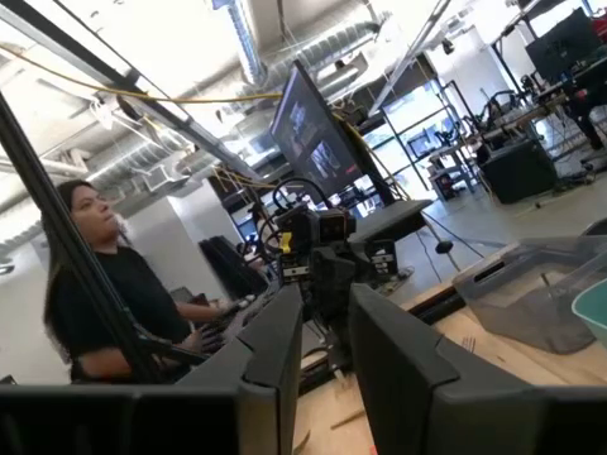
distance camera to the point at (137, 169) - 4.88 metres
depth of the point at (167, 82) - 3.93 metres
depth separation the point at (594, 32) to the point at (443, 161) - 1.62 metres
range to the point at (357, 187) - 1.27 metres
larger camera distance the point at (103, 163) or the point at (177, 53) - The point at (103, 163)
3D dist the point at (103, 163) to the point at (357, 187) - 4.02 metres
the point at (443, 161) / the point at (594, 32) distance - 1.98 metres
